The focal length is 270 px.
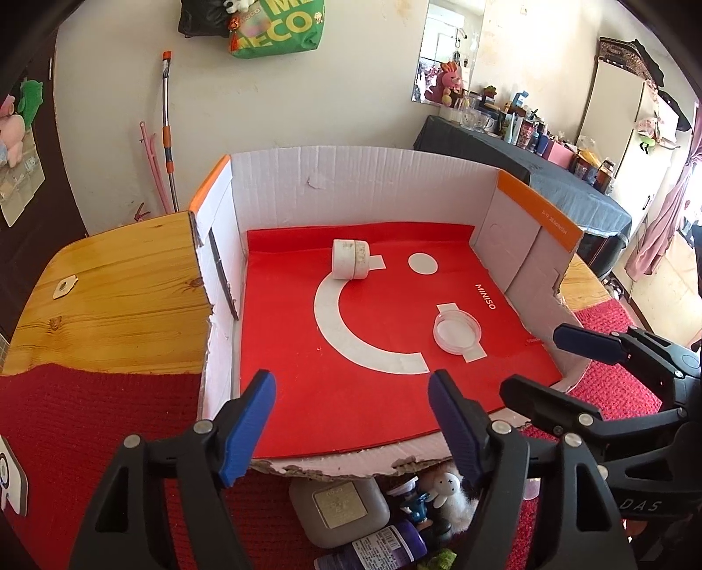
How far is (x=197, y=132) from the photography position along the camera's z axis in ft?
2.710

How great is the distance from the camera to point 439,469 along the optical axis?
0.136 meters

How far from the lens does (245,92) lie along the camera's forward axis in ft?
2.522

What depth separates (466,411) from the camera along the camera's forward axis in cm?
8.1

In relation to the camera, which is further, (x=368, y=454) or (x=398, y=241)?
(x=398, y=241)

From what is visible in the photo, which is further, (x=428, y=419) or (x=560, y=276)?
(x=560, y=276)

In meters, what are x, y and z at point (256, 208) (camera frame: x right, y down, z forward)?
(-0.089, -0.089, 0.228)

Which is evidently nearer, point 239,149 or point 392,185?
point 392,185

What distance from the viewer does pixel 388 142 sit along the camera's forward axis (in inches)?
43.32

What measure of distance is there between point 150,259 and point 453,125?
112.1 cm

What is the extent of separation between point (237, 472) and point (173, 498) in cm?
11.6

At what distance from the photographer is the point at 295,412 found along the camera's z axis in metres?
0.160

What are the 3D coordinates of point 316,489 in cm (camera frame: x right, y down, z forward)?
(-1.9, 10.0, 11.9)

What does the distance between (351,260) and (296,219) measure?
7.3 centimetres

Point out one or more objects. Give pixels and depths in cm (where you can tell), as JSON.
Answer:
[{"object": "grey case", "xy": [340, 511], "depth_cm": 11.2}, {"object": "white round jar", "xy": [349, 259], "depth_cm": 22.6}, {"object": "cut-open cardboard box", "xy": [351, 184], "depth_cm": 23.7}, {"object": "clear round lid", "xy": [457, 329]}, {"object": "purple bottle", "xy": [377, 547]}, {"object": "dark-covered side table", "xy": [548, 175], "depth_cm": 64.2}]

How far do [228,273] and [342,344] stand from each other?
0.103 metres

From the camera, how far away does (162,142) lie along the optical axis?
2.540ft

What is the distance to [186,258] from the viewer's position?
0.860ft
